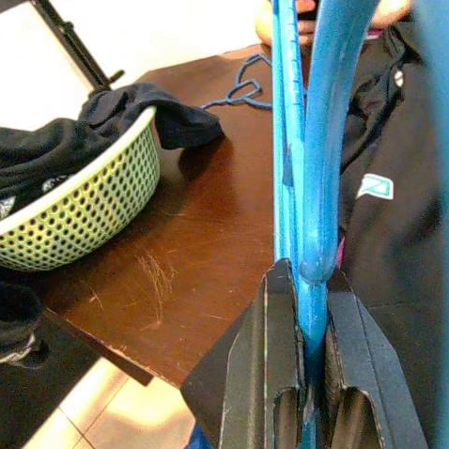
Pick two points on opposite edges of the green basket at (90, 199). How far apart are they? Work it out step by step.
Physical size ≈ 18.8 cm
Edges: (0, 265), (156, 153)
Apparent size = √((156 - 0)² + (265 - 153)²) = 192 px
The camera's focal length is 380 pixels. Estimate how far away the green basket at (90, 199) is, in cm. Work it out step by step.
Depth = focal length · physical size / apparent size = 380 · 18.8 / 192 = 37.2 cm
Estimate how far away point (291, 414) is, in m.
0.066
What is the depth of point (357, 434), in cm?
6.6
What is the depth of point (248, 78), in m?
0.612
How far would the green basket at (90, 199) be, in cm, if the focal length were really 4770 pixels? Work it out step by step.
Depth = focal length · physical size / apparent size = 4770 · 18.8 / 192 = 467.1 cm
